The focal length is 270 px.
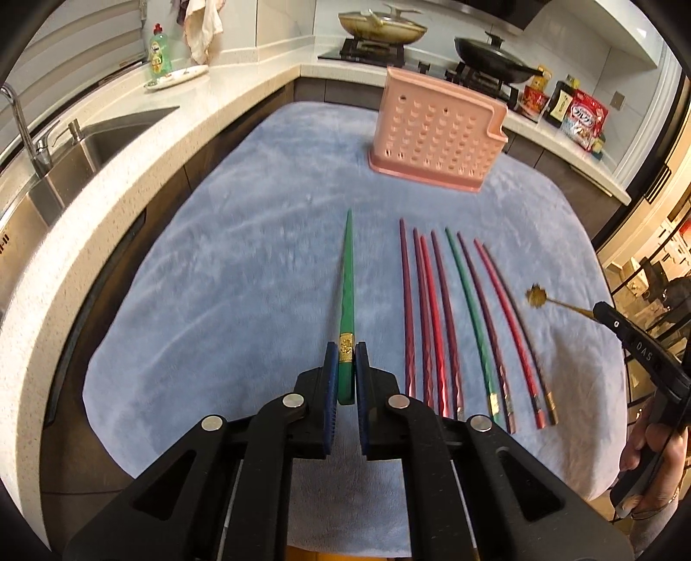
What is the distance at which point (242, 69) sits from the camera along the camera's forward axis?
50.9cm

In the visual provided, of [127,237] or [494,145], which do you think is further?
[494,145]

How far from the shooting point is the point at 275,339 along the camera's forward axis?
0.211 meters

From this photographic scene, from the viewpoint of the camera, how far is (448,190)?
0.363m

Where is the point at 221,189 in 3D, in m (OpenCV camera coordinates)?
(-0.159, -0.116, 0.299)

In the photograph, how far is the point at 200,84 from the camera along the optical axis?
0.435 m

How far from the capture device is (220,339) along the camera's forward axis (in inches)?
7.97

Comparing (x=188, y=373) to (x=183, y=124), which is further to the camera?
(x=183, y=124)

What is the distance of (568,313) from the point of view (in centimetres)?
27.0

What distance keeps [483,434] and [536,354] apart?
244 millimetres

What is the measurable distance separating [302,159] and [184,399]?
332 millimetres

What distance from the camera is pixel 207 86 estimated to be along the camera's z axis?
1.374 feet

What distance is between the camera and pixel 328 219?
0.292 metres

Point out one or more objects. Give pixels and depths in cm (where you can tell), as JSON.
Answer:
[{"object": "blue cloth", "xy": [242, 276], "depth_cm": 23.8}, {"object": "pink perforated utensil holder", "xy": [436, 130], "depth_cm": 29.3}, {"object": "plate", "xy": [177, 77]}, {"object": "green chopstick", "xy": [348, 276]}]

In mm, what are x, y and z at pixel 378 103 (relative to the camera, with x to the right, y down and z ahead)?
(92, -513, 647)

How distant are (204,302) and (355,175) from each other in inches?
9.88

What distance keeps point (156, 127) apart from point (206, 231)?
0.249 metres

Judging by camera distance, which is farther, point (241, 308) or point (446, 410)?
point (241, 308)
